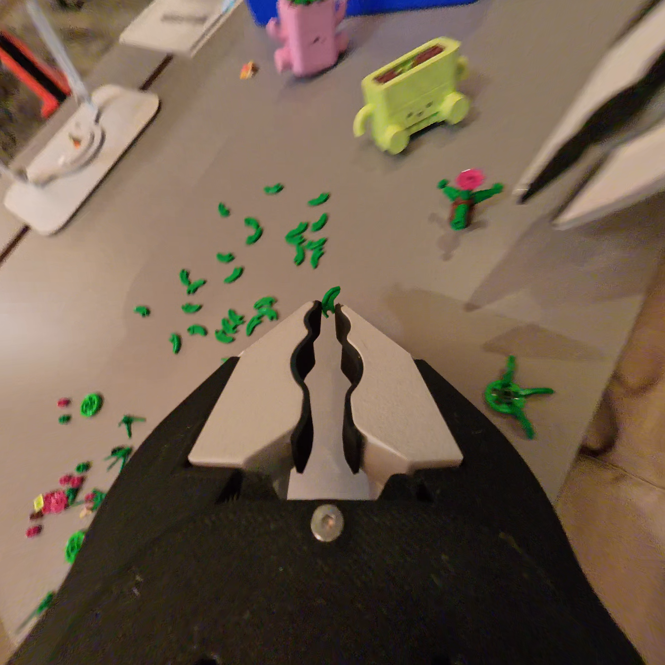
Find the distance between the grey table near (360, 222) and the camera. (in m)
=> around 0.224 m
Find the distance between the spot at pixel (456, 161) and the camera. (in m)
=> around 0.218 m
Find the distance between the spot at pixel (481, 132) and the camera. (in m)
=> around 0.220 m
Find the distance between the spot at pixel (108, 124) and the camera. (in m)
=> around 0.376 m
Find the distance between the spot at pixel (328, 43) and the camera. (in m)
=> around 0.273 m
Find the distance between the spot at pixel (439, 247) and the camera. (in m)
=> around 0.199 m
